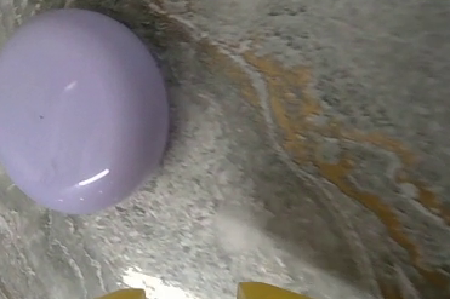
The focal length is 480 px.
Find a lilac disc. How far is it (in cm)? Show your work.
Position in the image: (78, 102)
Opposite edges: (77, 10), (77, 213)
Size in the image = 213 - 10 = 203 px
Real size ≈ 4.6 cm
Distance = focal length * real size / size in the image = 480 * 4.6 / 203 = 10.9 cm
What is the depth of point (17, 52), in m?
0.107
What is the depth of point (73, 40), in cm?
10.1
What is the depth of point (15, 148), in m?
0.110
